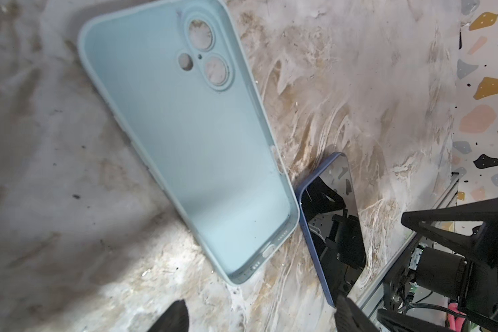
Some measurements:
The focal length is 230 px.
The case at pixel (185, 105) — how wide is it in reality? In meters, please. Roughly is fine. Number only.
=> 0.08
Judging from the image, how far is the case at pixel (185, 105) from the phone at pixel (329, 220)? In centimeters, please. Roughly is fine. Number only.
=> 15
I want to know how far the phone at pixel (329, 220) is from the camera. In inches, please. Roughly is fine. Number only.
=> 8
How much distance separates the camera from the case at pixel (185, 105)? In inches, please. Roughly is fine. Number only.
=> 5
